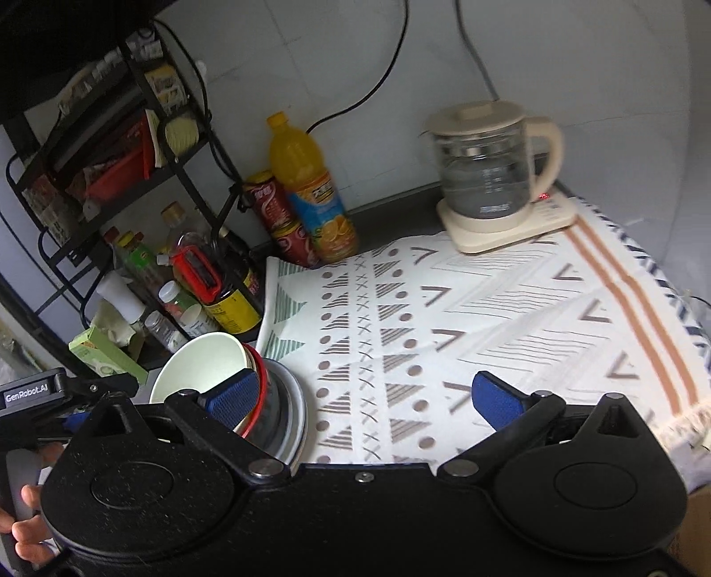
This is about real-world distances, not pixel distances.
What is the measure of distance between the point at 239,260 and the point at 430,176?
14.59 inches

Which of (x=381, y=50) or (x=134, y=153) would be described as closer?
(x=134, y=153)

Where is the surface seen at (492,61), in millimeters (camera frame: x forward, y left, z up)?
(429, -217, 395)

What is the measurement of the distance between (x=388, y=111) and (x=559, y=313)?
408 millimetres

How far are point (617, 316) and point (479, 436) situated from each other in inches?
9.10

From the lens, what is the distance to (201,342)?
355 millimetres

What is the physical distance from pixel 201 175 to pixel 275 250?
0.198 metres

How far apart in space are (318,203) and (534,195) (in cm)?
35.0

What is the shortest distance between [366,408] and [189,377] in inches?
8.68

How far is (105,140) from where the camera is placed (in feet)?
1.315

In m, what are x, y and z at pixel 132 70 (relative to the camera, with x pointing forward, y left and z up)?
(0.270, 0.299, 0.285)

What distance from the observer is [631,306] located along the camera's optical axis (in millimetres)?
322

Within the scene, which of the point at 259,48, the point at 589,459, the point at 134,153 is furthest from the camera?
the point at 259,48

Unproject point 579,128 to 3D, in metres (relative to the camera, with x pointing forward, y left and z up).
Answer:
(0.513, -0.441, 0.339)

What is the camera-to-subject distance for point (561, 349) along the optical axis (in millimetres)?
332

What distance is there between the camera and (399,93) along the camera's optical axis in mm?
470

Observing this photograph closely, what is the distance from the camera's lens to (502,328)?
38.0 centimetres

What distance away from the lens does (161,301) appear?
51.1 cm

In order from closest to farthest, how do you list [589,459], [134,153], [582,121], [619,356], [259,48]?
[589,459] → [619,356] → [134,153] → [259,48] → [582,121]

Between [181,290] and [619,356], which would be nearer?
[619,356]

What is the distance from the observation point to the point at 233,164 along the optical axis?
515 millimetres

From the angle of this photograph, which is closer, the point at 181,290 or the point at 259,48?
the point at 259,48

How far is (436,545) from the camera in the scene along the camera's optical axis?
38mm
